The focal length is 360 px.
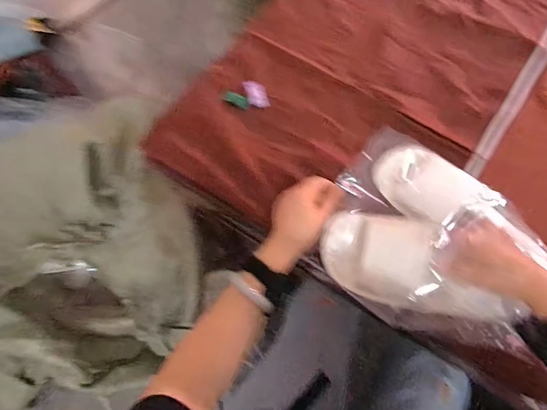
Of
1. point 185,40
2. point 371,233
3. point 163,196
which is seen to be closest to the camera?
point 371,233

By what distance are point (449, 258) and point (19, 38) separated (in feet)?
4.89

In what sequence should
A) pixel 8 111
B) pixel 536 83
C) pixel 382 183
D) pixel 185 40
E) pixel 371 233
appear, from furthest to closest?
pixel 185 40
pixel 8 111
pixel 536 83
pixel 382 183
pixel 371 233

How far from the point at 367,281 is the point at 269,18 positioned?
1.663 ft

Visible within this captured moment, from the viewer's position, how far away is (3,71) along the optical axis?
128.6cm

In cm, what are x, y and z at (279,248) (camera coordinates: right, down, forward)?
(0.9, 5.8, 47.4)

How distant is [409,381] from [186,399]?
0.43 m

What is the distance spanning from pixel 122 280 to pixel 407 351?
616mm

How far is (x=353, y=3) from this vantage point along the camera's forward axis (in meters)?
0.67

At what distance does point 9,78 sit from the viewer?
1.31 meters

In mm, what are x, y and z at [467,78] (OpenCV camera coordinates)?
(349, -227, 615)

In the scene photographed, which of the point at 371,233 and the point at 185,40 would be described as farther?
the point at 185,40

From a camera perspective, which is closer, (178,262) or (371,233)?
(371,233)

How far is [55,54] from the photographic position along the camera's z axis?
4.646ft

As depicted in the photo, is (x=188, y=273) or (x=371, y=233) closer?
(x=371, y=233)

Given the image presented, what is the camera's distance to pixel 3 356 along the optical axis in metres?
1.12

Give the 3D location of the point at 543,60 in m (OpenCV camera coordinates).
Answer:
(0.493, -0.263, 0.611)

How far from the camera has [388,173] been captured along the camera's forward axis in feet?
1.73

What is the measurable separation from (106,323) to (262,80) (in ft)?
2.15

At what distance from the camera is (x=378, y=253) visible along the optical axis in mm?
467

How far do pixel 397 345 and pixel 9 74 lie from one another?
149.3cm

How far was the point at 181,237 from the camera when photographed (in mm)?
815

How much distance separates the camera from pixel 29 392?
3.827 feet
